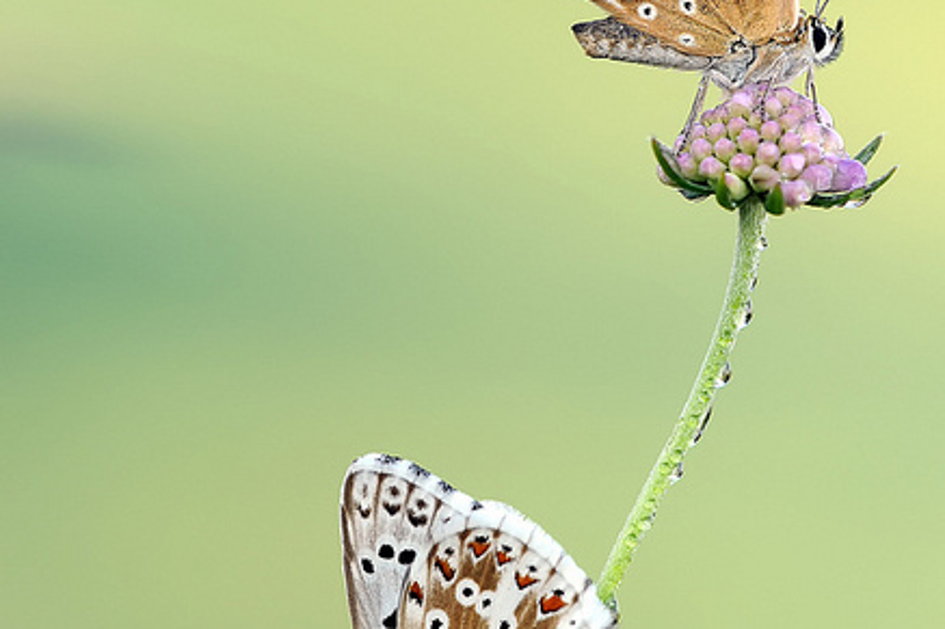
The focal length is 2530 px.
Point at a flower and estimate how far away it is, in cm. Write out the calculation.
Pixel: (766, 154)
Edges: (654, 145), (885, 178)
Apparent size = √((885 - 654)² + (178 - 145)²) = 233 px
Real size ≈ 1.1 cm
Depth = focal length · real size / apparent size = 2530 · 1.1 / 233 = 11.9 cm
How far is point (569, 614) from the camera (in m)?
0.112
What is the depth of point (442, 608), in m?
0.117
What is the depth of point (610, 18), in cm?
13.2
